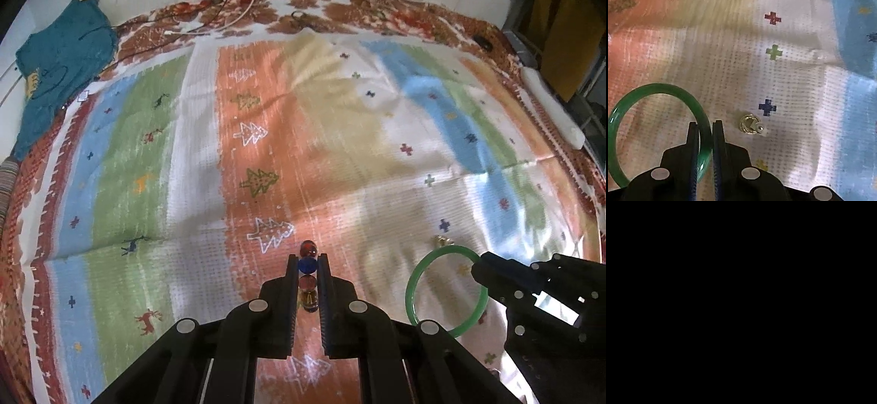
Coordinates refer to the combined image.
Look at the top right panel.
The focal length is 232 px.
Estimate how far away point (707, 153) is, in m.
0.12
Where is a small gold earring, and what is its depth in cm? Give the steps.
Position in the image: (751, 124)
Endpoints: (739, 122), (763, 125)
Span in the image = sqrt((763 - 739)**2 + (125 - 122)**2) = 24 px
Physical span ~ 2.2 cm
Depth = focal length * physical span / span in the image = 232 * 2.2 / 24 = 21.3 cm
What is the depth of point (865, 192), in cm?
16.5
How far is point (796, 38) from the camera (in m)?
0.24
